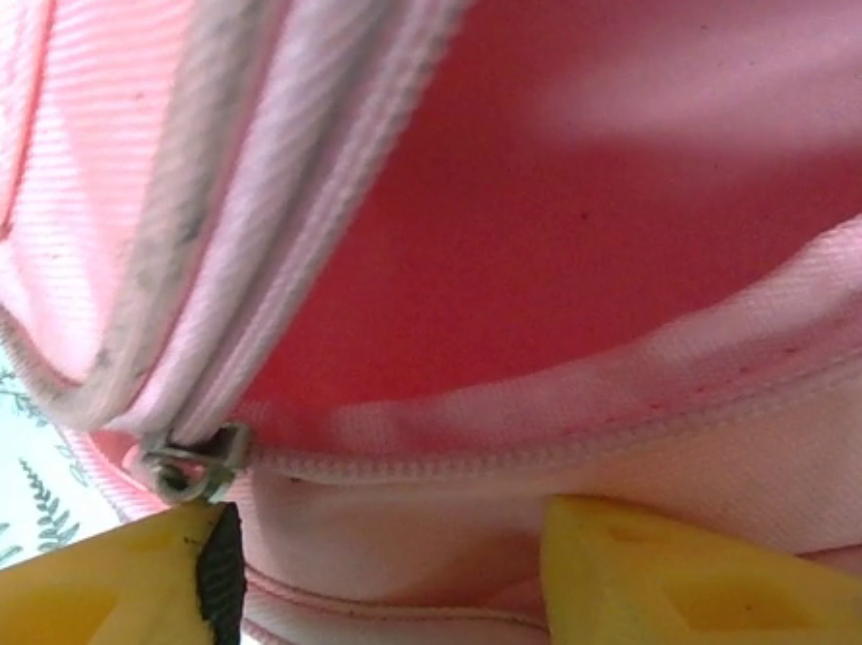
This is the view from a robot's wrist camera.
- alignment move for the zip slider near 190,463 in centimeters?
- About 2.2 cm left and 1.4 cm up.
